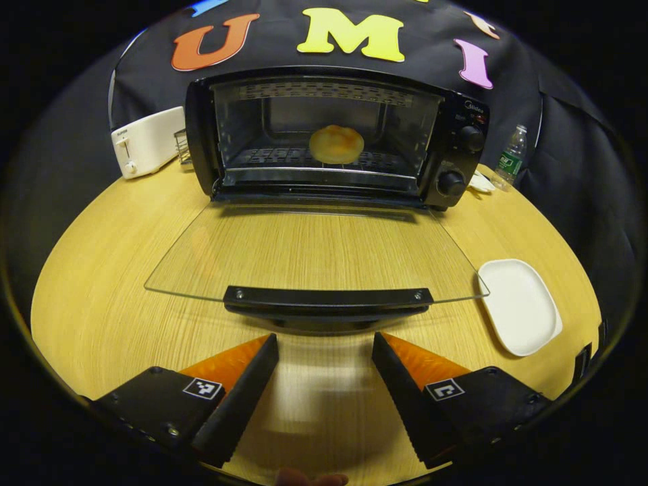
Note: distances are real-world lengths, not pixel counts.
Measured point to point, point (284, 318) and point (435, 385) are four inches apart.
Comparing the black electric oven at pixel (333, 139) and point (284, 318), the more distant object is the black electric oven at pixel (333, 139).
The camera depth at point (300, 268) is seven inches.
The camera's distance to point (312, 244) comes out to eight inches.
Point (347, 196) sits nine inches from the camera.
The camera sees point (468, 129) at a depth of six inches.
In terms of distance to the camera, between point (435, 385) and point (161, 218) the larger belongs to point (161, 218).
